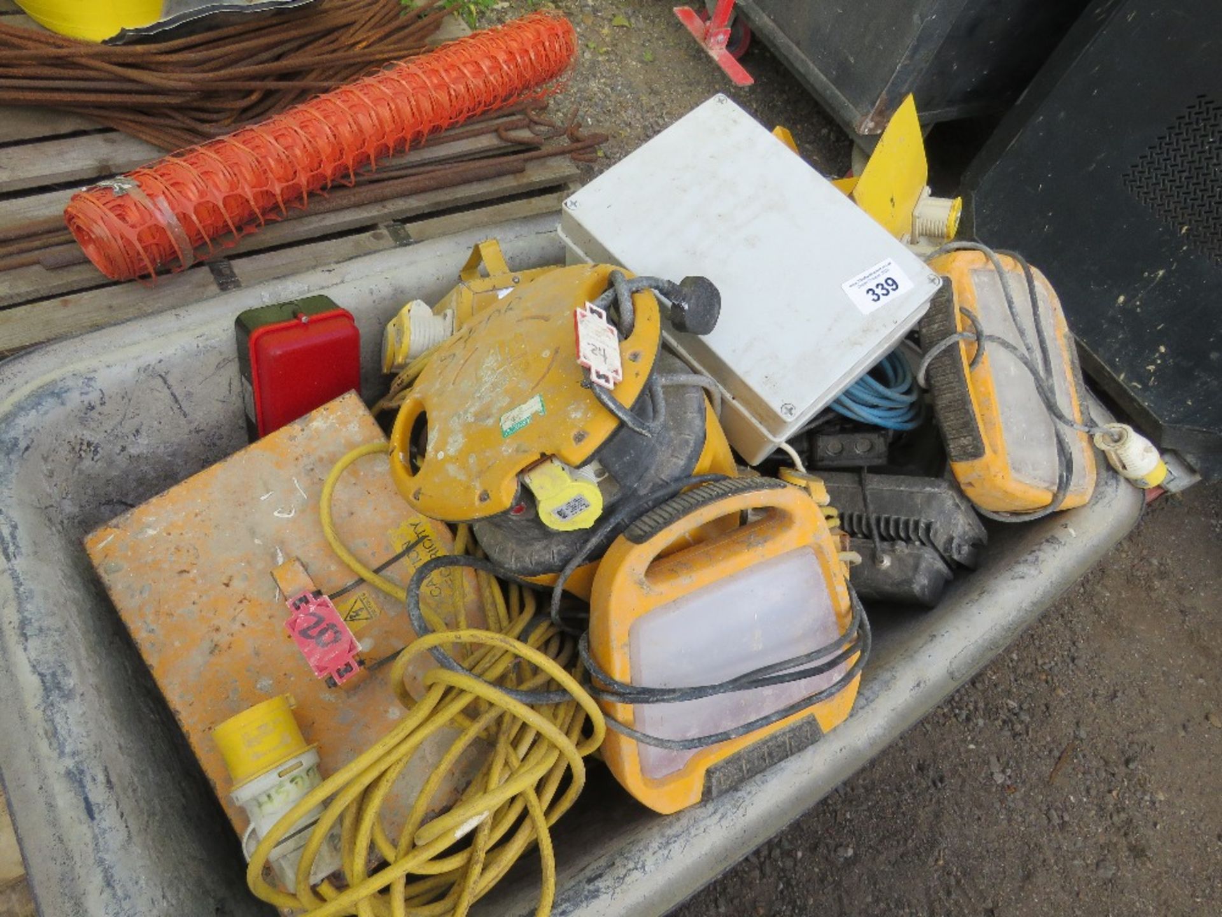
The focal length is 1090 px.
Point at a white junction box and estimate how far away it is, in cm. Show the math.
Pixel: (758, 264)
Endpoints: (633, 154), (864, 370)
Span in pixels = √((864 - 633)² + (370 - 154)²) = 316 px
Real span ≈ 35.5 cm
Depth = focal length × real span / span in pixels = 1090 × 35.5 / 316 = 122.5 cm
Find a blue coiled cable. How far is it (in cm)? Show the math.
Pixel: (884, 397)
Endpoints: (834, 410), (916, 386)
Span in pixels = √((916 - 834)² + (410 - 386)²) = 85 px
Real span ≈ 10.2 cm
Depth = focal length × real span / span in pixels = 1090 × 10.2 / 85 = 130.8 cm
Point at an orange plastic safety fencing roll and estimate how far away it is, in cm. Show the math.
Pixel: (309, 149)
Endpoints: (82, 248), (573, 32)
Span in pixels = √((573 - 82)² + (248 - 32)²) = 536 px
Real span ≈ 77.0 cm
Depth = focal length × real span / span in pixels = 1090 × 77.0 / 536 = 156.6 cm
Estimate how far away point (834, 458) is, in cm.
131.9
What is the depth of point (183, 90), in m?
1.645
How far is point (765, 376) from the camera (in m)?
1.165
